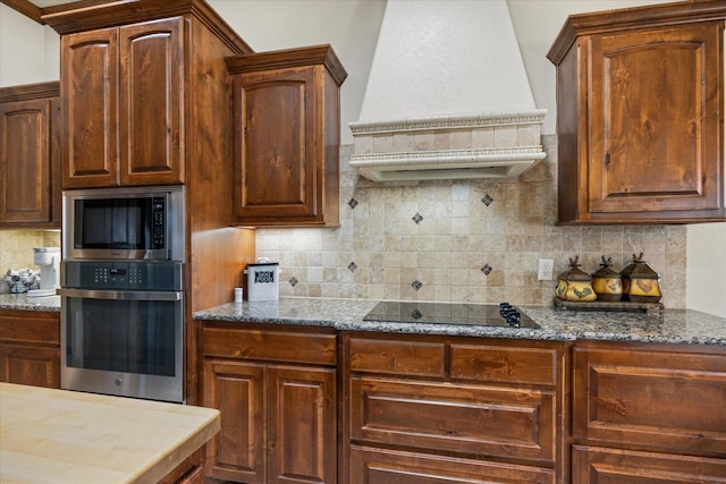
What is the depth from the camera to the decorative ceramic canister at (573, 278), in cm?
205.5
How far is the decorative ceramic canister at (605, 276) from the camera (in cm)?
204.7
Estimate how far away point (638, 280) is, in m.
1.993
